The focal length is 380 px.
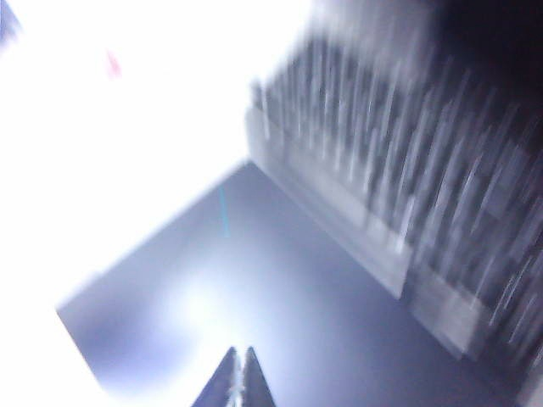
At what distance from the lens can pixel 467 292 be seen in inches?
13.50

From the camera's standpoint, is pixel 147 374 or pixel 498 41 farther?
pixel 147 374

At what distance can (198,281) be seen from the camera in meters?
0.360

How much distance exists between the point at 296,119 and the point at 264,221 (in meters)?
0.127

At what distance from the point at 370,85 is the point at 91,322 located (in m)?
0.364

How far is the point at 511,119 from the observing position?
1.163 feet

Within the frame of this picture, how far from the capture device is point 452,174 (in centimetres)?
37.3

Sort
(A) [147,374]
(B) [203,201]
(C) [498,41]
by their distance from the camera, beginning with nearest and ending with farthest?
(C) [498,41] < (A) [147,374] < (B) [203,201]

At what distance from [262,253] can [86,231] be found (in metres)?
0.192

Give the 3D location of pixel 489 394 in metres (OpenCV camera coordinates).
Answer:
(0.167, 0.151, 0.304)

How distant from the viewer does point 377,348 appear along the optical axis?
324 millimetres

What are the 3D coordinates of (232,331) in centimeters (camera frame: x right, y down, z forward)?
(-3.9, 11.3, 33.8)

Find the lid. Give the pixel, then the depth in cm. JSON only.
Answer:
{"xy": [280, 288], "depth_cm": 35.1}

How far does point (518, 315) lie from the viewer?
0.326 m

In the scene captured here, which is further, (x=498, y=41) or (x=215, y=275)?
(x=215, y=275)

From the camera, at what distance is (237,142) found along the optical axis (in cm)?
45.4

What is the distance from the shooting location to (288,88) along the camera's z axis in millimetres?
446

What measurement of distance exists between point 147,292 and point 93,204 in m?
0.127
